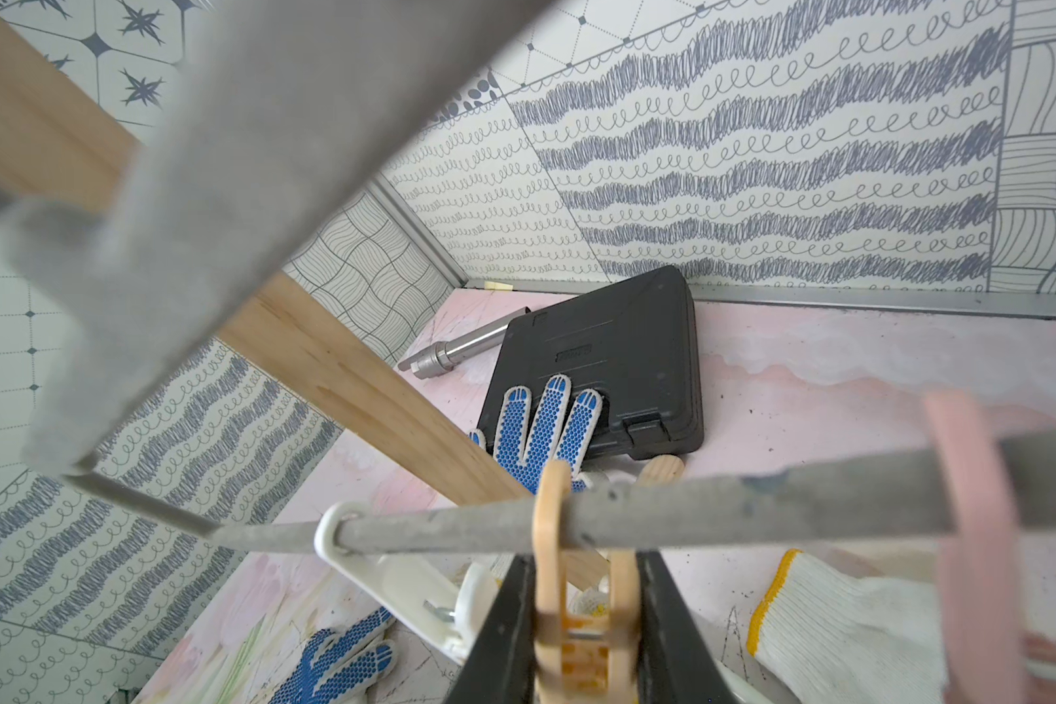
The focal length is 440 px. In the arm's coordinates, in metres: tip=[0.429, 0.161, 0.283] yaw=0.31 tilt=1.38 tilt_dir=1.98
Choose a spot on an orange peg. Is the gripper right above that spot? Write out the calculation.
Orange peg: pixel (545, 522)
Spot straight below the gripper: (582, 572)
Error right in the picture ≈ 0.008 m (as if seen from straight overhead; perspective puts the point's pixel left of the landing spot)
Error up in the picture ≈ -0.005 m (as if seen from straight overhead; perspective puts the point's pixel above the landing spot)
Picture right, in the arm's axes = (cos(yaw), sin(yaw)) = (cos(0.31), sin(0.31)) = (0.952, 0.305)
Picture up, in the arm's axes = (-sin(yaw), cos(yaw)) = (-0.305, 0.952)
Move = error right × picture right + error up × picture up = 0.008 × (0.952, 0.305) + (-0.005) × (-0.305, 0.952) = (0.009, -0.002) m
Goal = tip + move = (0.429, 0.161) + (0.009, -0.002) = (0.438, 0.159) m
Distance to move = √(0.009² + (-0.002)²) = 0.009 m
Lined up (within 0.02 m)? 0.009 < 0.02, so yes
